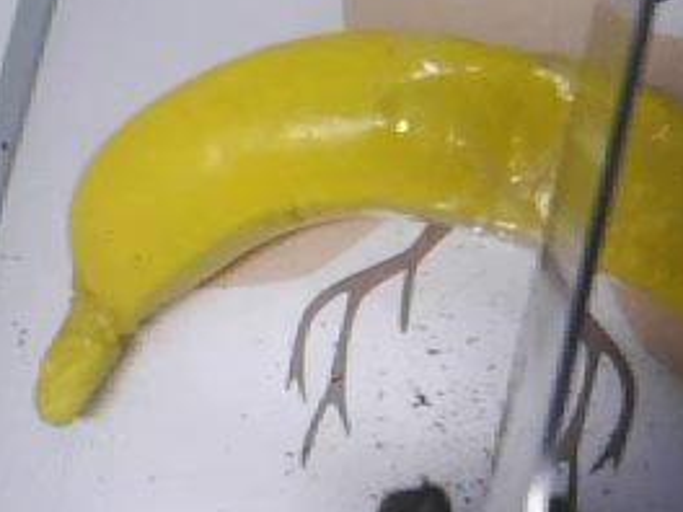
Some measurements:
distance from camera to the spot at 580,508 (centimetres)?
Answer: 24.2 centimeters
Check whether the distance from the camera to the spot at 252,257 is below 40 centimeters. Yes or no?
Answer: yes
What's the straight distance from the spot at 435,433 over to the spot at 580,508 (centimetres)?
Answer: 3.2 centimeters
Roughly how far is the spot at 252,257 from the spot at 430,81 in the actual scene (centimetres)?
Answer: 5.9 centimeters
